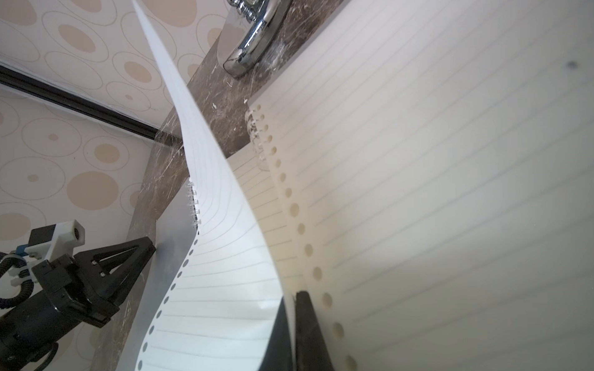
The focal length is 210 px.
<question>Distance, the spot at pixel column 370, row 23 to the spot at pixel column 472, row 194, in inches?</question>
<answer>4.1 inches</answer>
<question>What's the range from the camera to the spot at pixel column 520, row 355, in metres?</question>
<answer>0.056 metres</answer>
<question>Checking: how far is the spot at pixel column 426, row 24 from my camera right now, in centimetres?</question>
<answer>9.6 centimetres</answer>
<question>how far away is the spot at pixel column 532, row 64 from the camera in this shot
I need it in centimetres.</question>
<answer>6.8 centimetres</answer>
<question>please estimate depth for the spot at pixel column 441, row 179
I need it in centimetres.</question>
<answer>7.7 centimetres</answer>
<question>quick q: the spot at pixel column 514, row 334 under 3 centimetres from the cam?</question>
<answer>no</answer>
